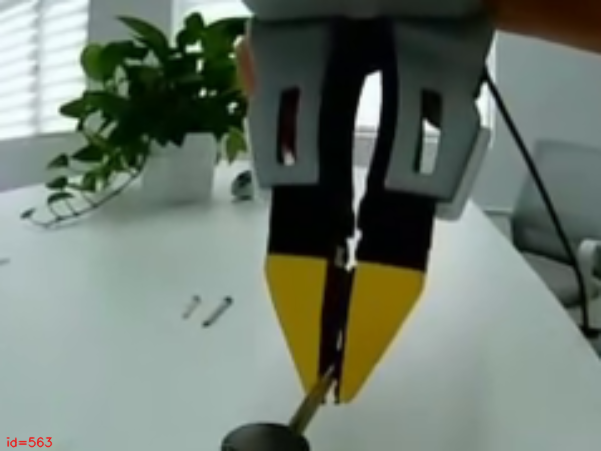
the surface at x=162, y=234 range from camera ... 59.7 cm
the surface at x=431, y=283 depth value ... 42.9 cm
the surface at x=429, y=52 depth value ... 13.9 cm
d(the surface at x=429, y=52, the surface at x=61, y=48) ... 342.5 cm
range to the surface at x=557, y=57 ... 201.6 cm
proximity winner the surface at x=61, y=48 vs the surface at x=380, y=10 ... the surface at x=380, y=10
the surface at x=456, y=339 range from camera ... 30.8 cm
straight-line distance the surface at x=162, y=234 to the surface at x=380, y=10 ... 50.7 cm
